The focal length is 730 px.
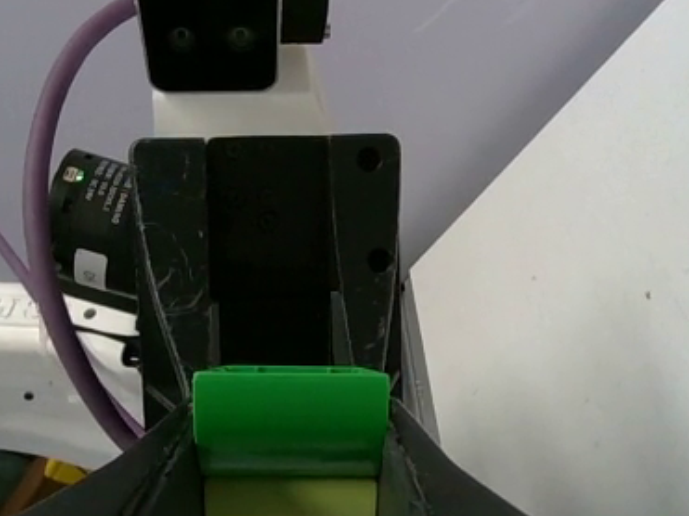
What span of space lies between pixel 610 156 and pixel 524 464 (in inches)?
9.99

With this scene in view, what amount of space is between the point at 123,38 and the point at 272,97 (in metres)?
0.46

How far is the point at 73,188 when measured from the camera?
299 mm

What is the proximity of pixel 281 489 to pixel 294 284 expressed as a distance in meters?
0.12

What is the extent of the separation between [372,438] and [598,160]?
0.53 m

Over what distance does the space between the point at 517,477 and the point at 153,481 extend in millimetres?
453

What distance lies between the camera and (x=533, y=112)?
72.1 centimetres

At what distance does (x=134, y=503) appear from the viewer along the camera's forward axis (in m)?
0.09

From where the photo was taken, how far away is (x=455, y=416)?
59.8cm

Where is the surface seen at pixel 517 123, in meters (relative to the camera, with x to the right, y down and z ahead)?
(0.168, -0.129, 0.727)

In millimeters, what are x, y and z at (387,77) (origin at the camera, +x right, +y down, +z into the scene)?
(39, -166, 695)

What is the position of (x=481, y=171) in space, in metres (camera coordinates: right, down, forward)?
(0.140, -0.086, 0.758)

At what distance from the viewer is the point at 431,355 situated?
0.67 m

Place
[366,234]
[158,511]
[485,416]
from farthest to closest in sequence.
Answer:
1. [485,416]
2. [366,234]
3. [158,511]

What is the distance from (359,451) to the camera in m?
0.12

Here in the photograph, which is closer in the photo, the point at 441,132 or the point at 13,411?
the point at 13,411

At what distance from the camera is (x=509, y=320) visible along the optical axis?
1.964 ft

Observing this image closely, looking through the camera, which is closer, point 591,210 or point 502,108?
point 591,210

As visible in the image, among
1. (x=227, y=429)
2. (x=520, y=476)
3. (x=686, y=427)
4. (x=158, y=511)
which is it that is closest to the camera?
(x=158, y=511)

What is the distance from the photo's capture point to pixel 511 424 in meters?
0.54

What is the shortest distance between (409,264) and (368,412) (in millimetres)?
711

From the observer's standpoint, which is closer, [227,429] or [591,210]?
[227,429]

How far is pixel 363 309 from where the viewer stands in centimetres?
20.3
